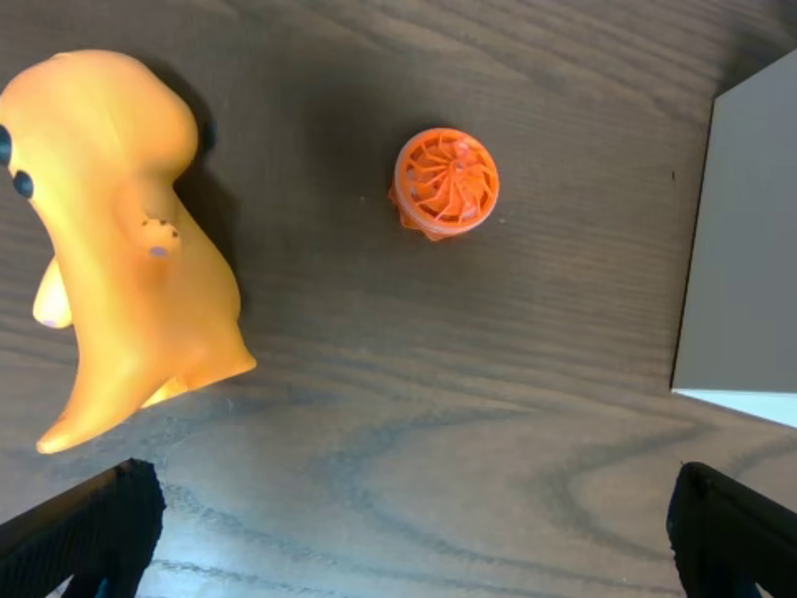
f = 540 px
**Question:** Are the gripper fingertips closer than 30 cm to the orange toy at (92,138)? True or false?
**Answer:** True

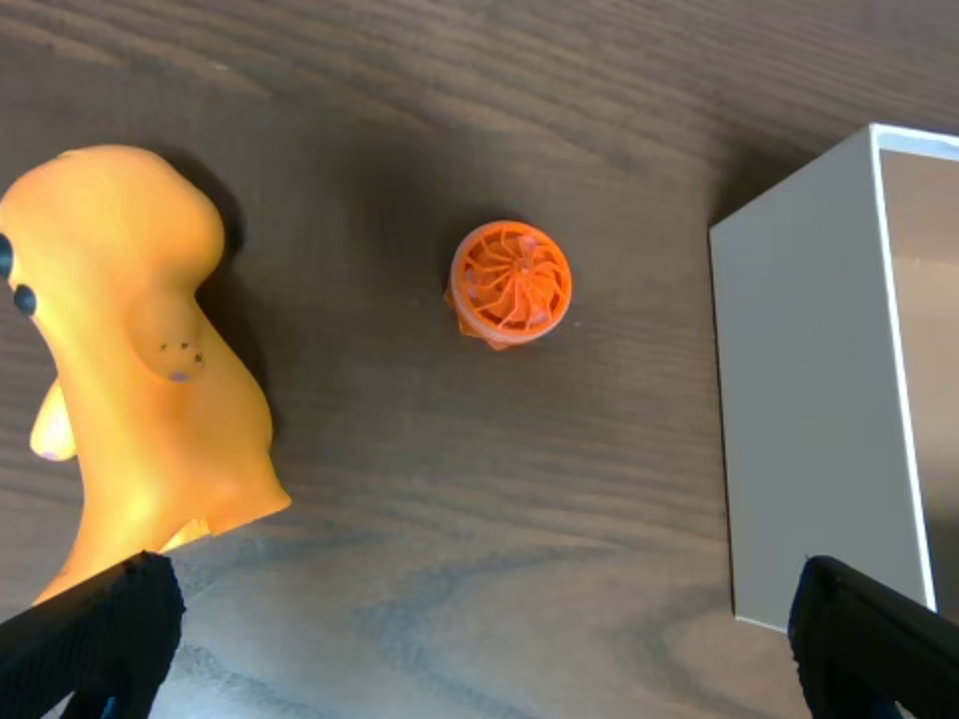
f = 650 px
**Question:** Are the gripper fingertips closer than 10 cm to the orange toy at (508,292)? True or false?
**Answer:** False

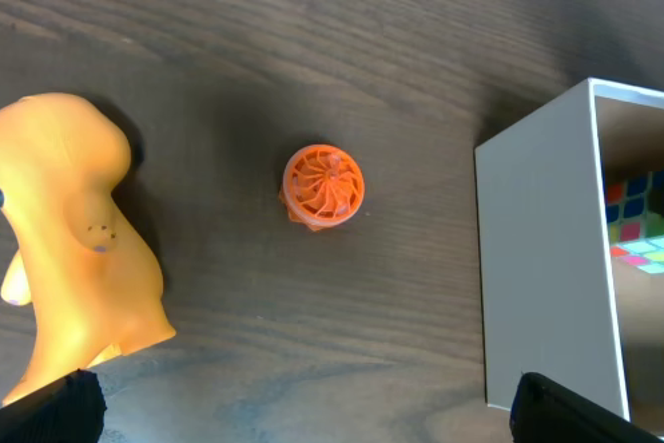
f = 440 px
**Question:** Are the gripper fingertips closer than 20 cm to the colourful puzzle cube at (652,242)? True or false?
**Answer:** False

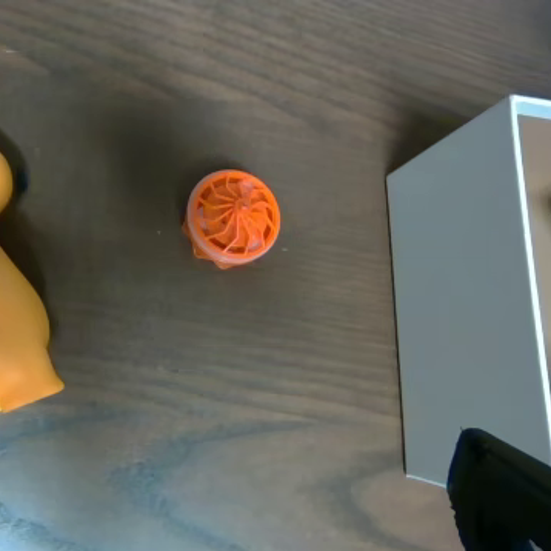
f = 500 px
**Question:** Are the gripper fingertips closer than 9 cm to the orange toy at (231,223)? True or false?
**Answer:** False

